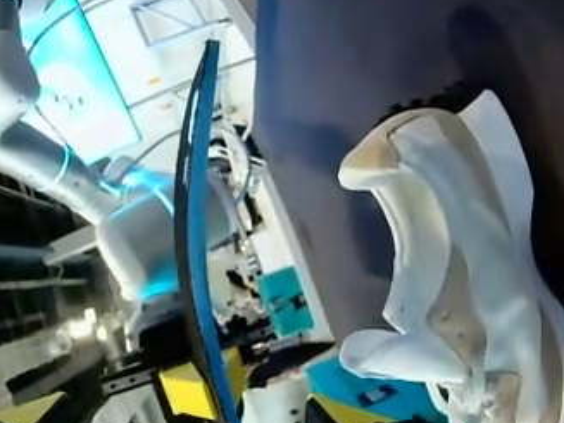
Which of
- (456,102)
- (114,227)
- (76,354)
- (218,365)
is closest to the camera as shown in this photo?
(218,365)

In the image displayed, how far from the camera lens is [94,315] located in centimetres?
705.0

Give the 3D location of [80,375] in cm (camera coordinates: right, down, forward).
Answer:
(-396.8, 329.5, 597.9)

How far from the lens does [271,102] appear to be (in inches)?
30.04

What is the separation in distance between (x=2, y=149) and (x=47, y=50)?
1.571 m

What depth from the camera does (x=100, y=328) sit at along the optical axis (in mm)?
7084

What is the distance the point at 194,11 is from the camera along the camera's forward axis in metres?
3.065

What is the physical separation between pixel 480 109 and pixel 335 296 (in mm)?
686

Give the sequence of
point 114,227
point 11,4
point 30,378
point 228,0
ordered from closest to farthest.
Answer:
point 114,227, point 11,4, point 228,0, point 30,378

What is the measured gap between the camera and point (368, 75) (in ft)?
1.194

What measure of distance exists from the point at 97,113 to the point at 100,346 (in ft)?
23.069

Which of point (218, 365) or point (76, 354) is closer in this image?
point (218, 365)

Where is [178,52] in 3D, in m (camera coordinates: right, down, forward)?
(-0.930, -1.606, 3.290)

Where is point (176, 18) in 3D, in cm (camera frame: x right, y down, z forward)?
(-87.0, -187.2, 303.2)

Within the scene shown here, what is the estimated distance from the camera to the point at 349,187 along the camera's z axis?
0.245 meters

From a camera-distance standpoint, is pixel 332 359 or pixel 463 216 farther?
pixel 332 359

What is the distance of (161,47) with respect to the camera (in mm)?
3149

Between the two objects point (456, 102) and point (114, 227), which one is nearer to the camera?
point (456, 102)

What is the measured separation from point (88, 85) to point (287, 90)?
1558mm

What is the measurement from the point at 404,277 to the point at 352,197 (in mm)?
302

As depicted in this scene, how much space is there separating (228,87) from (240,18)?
59.84 inches

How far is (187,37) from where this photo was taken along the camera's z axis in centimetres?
314.9

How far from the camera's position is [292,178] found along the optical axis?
0.870m
